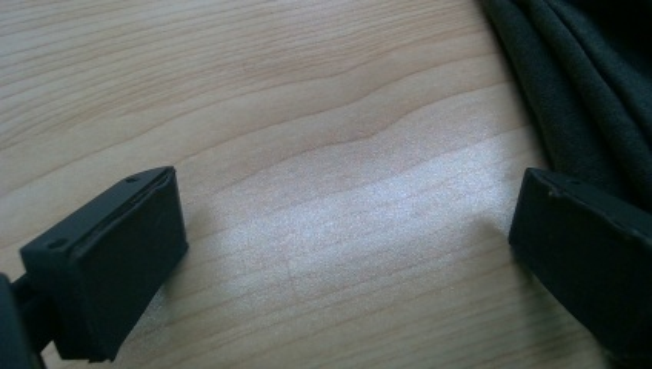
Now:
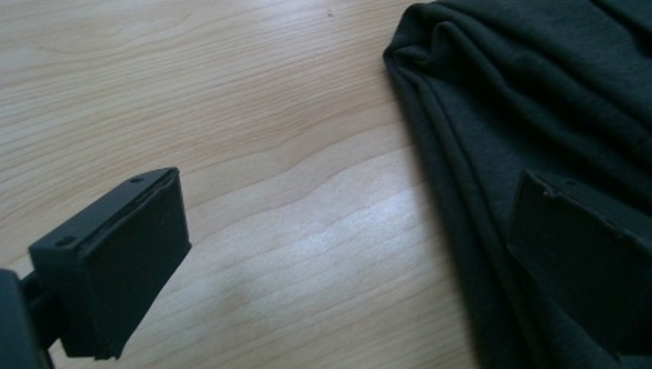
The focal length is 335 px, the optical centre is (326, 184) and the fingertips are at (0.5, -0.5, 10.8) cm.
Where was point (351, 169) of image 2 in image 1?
[436, 105]
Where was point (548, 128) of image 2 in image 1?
out of view
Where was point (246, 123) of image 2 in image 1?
[307, 45]
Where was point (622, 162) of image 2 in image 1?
out of view
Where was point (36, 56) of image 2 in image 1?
out of view
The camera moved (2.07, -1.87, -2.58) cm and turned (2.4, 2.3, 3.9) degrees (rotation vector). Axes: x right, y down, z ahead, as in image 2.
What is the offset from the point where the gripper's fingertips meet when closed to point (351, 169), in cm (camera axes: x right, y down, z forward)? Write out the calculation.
Same point in image 1: (436, 105)
Lens distortion: small
With the camera's turn undone = (436, 105) rotated by (-2.4, -2.3, -3.9) degrees = (415, 114)
Shift in x = 415 - 351 = 64 px
Pixels from centre = 415 - 326 = 89 px
Depth = (focal length * move right - pixels from centre * move ahead) / shift = (335 * 2.07 - 89 * (-2.58)) / 64 = (693.45 - (-229.62)) / 64 = 923.07 / 64 = 14.4 cm
Right of the camera = (x - centre x) * depth / focal length = (351 - 326) * 14.4 / 335 = 1.1 cm
Down from the camera = (y - centre y) * depth / focal length = (169 - 184) * 14.4 / 335 = -0.6 cm
Offset = (right, down, depth) - fingertips = (1.1, -0.6, 14.4) - (0.5, -0.5, 10.8) = (0.6, -0.1, 3.6) cm
Would closing now pinch that exact spot? no
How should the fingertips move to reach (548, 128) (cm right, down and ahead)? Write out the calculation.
Same point in image 1: out of view, so can't triangulate
Depth by eye ≈ 12.8 cm
Right of the camera = (x - centre x) * depth / focal length = (548 - 326) * 12.8 / 335 = 8.5 cm
Down from the camera = (y - centre y) * depth / focal length = (128 - 184) * 12.8 / 335 = -2.1 cm
Offset = (right, down, depth) - fingertips = (8.5, -2.1, 12.8) - (0.5, -0.5, 10.8) = (8.0, -1.6, 2.0) cm
Would closing now pinch that exact spot? no
